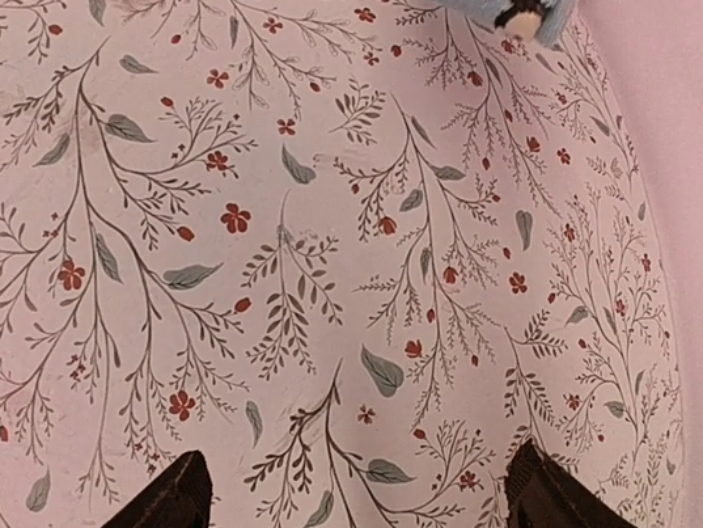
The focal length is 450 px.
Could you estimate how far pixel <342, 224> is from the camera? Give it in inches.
10.4 inches.
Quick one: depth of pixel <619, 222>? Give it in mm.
378 millimeters.
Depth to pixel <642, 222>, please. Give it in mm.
396 millimeters.
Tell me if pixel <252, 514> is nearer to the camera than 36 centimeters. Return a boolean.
True
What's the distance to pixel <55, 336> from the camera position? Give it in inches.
7.5 inches.
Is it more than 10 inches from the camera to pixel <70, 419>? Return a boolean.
False
